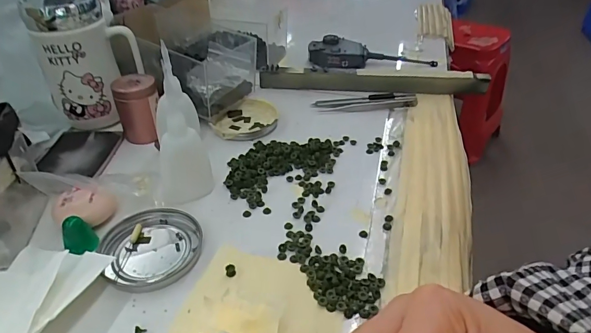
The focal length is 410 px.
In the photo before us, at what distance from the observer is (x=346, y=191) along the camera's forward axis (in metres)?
0.385

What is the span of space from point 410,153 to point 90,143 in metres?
0.340

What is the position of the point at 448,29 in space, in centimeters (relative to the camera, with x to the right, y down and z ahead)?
(27.1, -24.2, 72.1)

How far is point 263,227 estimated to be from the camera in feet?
1.142

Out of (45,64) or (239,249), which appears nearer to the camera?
(239,249)

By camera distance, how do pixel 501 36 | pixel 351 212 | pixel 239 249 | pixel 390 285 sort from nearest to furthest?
1. pixel 390 285
2. pixel 239 249
3. pixel 351 212
4. pixel 501 36

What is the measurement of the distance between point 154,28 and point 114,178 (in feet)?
0.936

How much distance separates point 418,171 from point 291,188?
123 mm

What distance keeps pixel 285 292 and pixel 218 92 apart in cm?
26.2

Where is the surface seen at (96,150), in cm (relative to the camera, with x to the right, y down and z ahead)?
(-20.9, -1.7, 43.0)

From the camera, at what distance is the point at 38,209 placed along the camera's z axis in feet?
1.188

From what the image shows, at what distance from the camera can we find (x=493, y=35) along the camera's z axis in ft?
5.263

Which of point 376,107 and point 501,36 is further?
point 501,36

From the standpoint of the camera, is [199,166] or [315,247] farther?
[199,166]

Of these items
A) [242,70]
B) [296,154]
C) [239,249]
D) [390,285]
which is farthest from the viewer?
[242,70]

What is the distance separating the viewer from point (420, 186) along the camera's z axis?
372 mm

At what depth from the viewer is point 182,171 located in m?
0.363

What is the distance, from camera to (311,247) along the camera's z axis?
32.7 centimetres

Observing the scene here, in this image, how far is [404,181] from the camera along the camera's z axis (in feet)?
1.248

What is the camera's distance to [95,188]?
0.333 meters

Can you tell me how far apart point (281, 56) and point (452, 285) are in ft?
1.580

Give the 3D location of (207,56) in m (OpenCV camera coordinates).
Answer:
(-0.114, -0.142, 0.528)

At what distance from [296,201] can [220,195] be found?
0.233 ft
